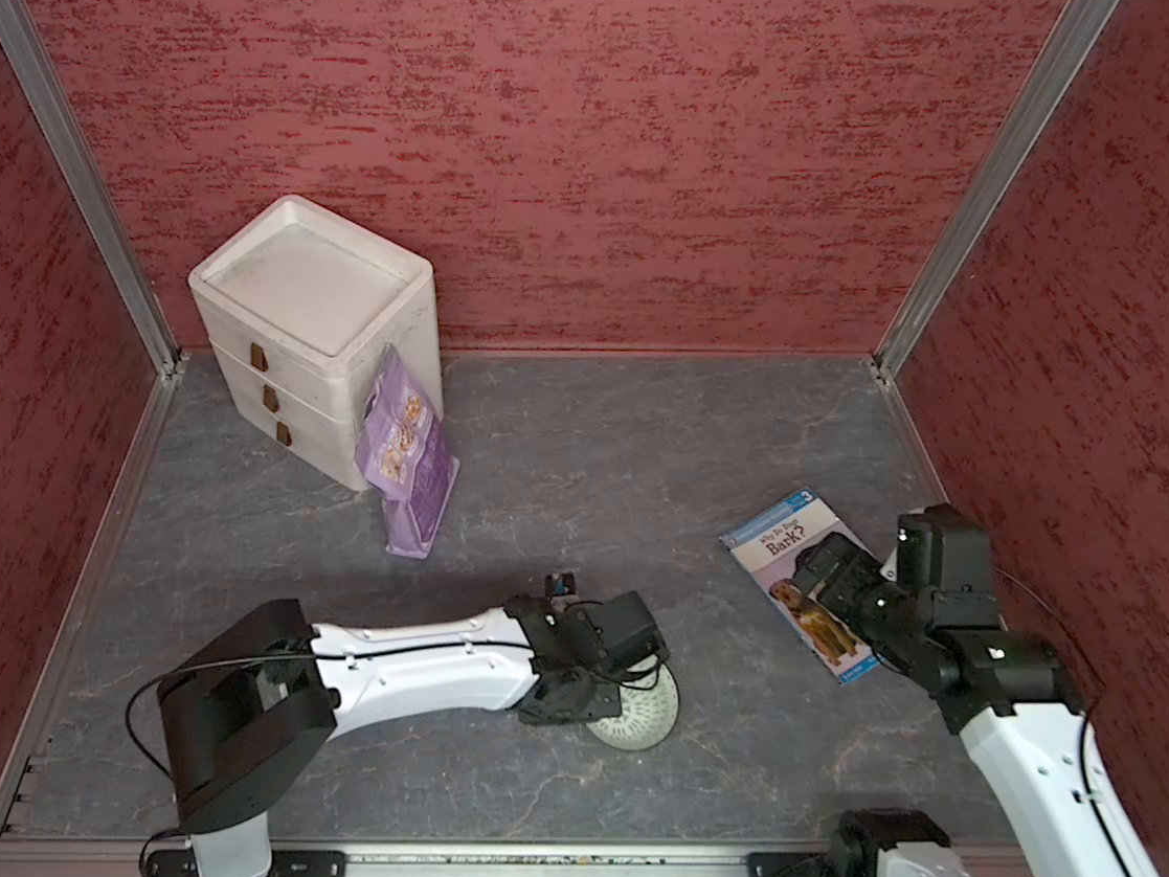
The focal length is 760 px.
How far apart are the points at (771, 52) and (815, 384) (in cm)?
52.3
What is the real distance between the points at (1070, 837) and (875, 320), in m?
0.915
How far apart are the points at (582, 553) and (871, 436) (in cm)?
49.4
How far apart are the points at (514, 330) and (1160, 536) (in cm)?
83.9
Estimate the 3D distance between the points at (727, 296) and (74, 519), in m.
0.997
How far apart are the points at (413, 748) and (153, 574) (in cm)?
41.0
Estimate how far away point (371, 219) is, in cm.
106.7
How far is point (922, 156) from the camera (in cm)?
99.4
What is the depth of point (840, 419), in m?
1.159
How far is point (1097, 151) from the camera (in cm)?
85.5
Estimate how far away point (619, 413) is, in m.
1.163
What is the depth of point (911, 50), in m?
0.892
